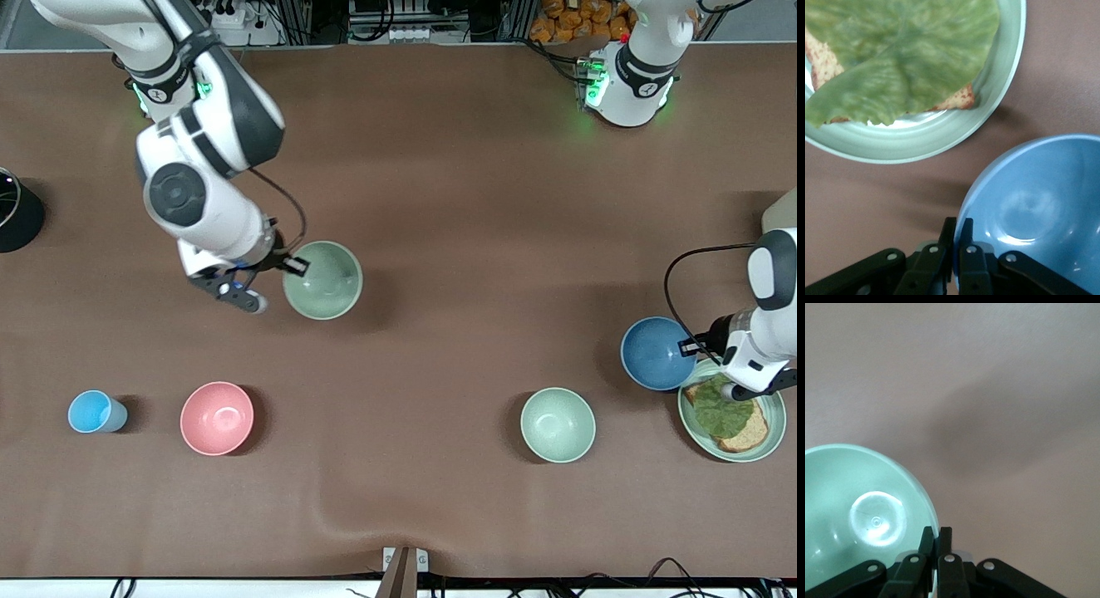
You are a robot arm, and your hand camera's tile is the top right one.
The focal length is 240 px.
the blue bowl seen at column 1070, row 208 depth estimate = 18.5 centimeters.
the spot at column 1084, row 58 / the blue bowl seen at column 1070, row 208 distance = 12.1 centimeters.
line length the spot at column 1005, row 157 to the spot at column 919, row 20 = 10.2 centimeters.
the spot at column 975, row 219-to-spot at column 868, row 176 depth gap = 4.6 centimeters.
